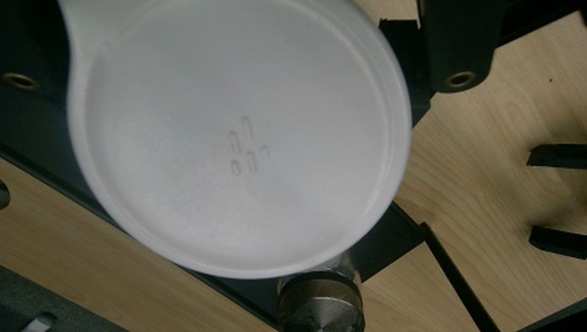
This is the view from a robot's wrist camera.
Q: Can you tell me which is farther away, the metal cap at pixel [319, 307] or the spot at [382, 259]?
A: spot at [382, 259]
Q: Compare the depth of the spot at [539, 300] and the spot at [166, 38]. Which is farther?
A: spot at [539, 300]
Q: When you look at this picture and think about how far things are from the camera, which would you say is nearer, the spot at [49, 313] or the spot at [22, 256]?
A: spot at [22, 256]
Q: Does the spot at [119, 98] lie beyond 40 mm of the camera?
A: yes
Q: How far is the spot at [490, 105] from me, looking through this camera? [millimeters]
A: 245
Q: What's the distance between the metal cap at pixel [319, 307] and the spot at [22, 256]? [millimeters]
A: 338
